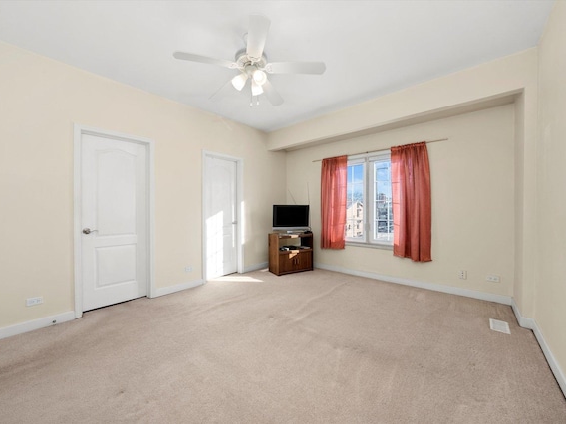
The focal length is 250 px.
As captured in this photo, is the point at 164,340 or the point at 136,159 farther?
the point at 136,159

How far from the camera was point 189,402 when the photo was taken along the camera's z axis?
1.53 m

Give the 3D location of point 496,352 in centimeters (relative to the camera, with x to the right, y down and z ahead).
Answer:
(177, 117, 215)

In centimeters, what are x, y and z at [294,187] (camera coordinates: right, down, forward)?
(24, -54, 551)

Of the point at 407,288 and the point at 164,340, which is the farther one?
the point at 407,288

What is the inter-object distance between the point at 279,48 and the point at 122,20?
4.50 feet

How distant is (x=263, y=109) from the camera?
400 cm

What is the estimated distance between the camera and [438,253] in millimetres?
3741

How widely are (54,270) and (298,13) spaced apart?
343 centimetres

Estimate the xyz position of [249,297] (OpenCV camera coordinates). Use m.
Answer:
(-0.47, 1.18, 3.41)

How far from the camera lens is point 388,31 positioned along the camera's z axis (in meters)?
2.27

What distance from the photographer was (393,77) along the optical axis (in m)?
3.10

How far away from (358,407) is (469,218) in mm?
3056

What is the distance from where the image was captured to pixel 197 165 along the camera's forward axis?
3.94 m

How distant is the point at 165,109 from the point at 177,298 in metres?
2.68

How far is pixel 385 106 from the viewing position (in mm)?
3612

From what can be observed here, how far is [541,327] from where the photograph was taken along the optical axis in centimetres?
227

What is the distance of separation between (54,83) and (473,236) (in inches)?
211

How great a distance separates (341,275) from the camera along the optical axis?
15.0 ft

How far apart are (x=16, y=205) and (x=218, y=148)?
8.72 ft

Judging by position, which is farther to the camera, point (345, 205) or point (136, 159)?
point (345, 205)

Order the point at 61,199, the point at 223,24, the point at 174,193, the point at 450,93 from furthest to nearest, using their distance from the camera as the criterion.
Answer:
the point at 174,193
the point at 450,93
the point at 61,199
the point at 223,24

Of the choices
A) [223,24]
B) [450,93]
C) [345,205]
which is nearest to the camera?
[223,24]
